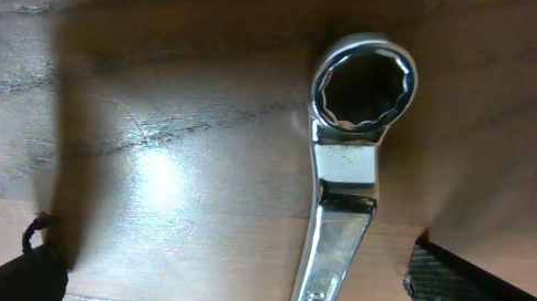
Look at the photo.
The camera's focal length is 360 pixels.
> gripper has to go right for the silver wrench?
Yes
